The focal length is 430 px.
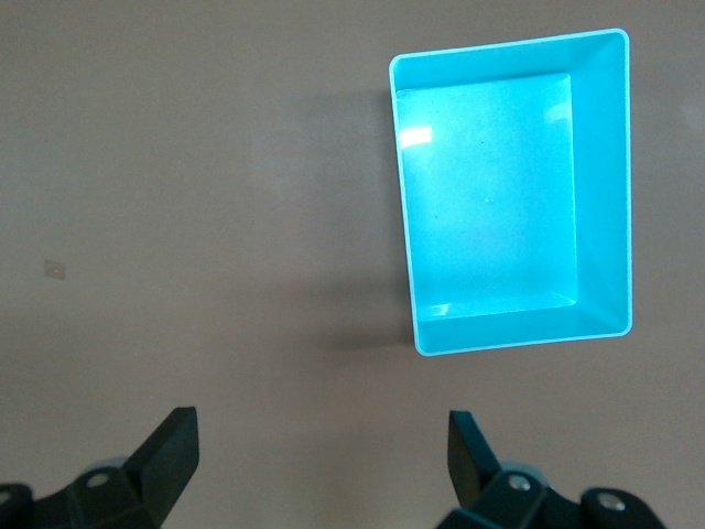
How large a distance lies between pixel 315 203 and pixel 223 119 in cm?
15.6

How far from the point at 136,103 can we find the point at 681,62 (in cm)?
67.6

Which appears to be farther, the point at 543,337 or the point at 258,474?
the point at 258,474

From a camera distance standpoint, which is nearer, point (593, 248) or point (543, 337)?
point (543, 337)

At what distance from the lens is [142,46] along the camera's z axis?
0.522m

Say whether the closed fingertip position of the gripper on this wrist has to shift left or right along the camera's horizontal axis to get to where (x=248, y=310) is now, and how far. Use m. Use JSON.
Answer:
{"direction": "left", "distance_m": 0.133}

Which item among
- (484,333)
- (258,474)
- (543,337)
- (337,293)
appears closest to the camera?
(543,337)

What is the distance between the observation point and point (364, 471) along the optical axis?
60.6cm

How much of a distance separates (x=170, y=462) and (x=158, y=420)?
1.790ft

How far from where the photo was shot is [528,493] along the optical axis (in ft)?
0.327

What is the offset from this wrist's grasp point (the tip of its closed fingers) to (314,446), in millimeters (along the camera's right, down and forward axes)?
(-47, 196, 437)

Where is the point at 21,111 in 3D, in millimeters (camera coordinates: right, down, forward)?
(-424, -196, 536)

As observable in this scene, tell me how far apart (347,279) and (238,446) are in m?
0.289

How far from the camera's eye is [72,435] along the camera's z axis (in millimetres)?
605

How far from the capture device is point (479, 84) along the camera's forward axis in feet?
1.721

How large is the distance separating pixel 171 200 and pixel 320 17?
0.294 m

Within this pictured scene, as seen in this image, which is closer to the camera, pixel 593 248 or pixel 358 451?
pixel 593 248

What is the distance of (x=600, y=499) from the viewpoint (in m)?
0.097

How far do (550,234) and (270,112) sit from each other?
39.0cm

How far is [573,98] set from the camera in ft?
1.716

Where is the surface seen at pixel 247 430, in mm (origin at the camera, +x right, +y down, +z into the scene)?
(-152, 231, 599)

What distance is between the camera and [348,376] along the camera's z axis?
0.584 m

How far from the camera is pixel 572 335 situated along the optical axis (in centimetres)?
47.7

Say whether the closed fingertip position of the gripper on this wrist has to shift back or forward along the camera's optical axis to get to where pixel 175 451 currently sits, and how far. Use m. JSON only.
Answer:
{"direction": "back", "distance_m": 0.032}

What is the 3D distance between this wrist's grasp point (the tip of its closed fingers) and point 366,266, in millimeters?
402

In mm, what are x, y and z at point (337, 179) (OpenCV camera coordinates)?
(-23, -111, 544)

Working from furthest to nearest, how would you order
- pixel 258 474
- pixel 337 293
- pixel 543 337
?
pixel 258 474 > pixel 337 293 > pixel 543 337
